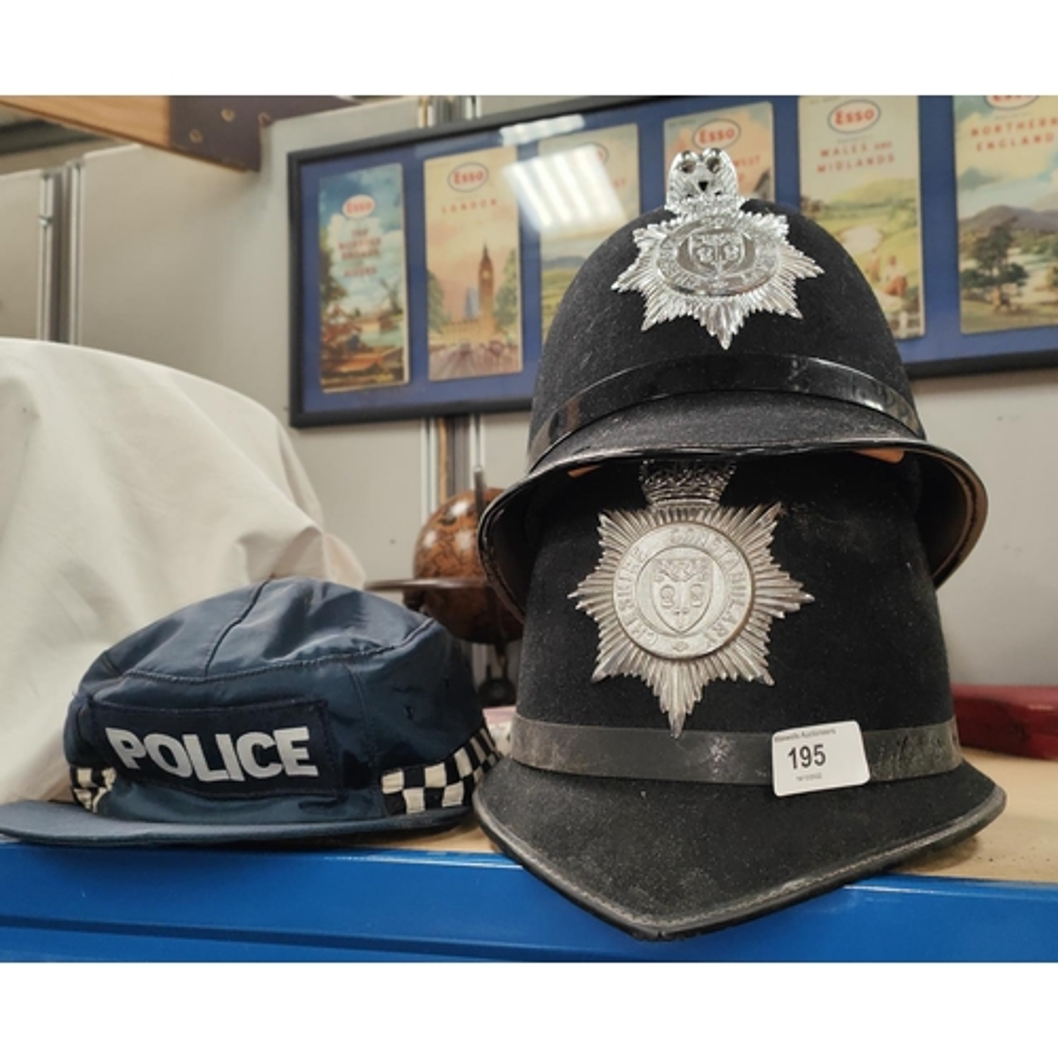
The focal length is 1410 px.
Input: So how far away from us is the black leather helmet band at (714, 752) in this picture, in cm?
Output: 63.4 cm
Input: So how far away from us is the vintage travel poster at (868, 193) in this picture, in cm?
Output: 111.2 cm
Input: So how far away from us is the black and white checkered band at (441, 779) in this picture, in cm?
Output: 71.1 cm
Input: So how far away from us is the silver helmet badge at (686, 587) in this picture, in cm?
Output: 65.3 cm
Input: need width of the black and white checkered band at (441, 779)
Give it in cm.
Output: 2.4 cm
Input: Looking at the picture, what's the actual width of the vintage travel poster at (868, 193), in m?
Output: 0.094 m
